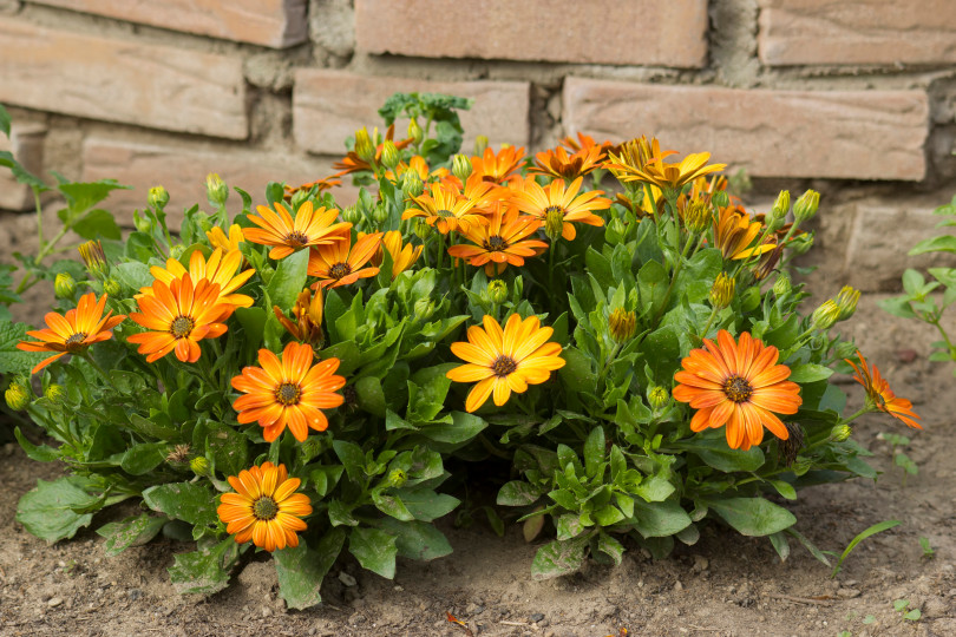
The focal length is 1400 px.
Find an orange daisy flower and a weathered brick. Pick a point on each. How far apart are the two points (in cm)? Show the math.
Orange daisy flower: pixel (738, 389), depth ~ 64.9 cm
Weathered brick: pixel (765, 127), depth ~ 94.6 cm
Offset in the image plane ~ 17.8 cm
Depth offset = 94.6 - 64.9 = 29.7 cm
Straight-line distance = sqrt(offset in the image plane**2 + depth offset**2) = sqrt(17.8**2 + 29.7**2) = 34.6 cm
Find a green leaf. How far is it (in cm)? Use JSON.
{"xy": [753, 516], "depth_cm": 70.4}
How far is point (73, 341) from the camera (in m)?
0.661
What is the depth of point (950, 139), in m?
0.951
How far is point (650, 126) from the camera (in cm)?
95.3
